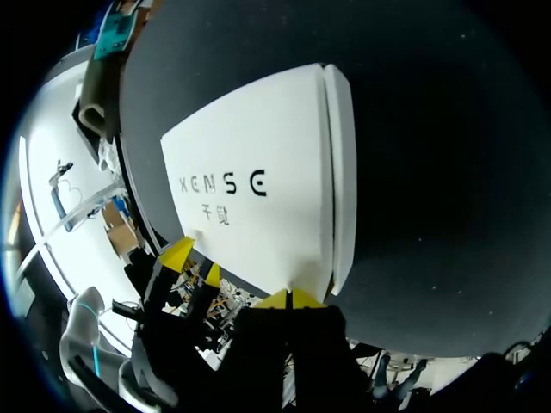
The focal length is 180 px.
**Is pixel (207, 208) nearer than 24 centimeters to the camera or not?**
yes

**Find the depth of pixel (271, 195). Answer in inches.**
roughly 3.6 inches

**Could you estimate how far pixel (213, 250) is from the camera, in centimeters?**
roughly 15.0 centimeters

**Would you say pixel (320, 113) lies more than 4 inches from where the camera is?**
no

